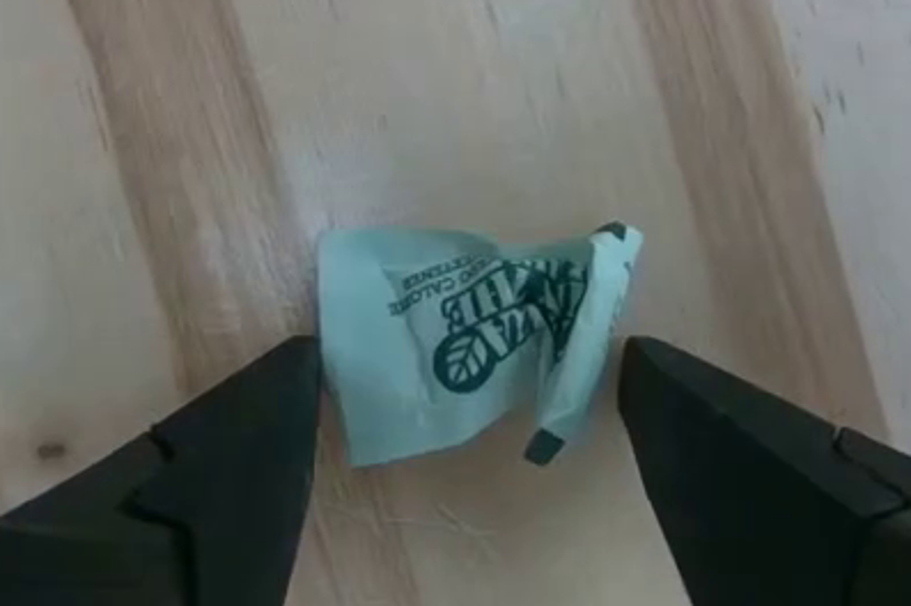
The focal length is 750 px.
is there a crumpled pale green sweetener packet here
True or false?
True.

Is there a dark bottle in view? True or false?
False.

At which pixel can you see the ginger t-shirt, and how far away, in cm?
Can't see any ginger t-shirt.

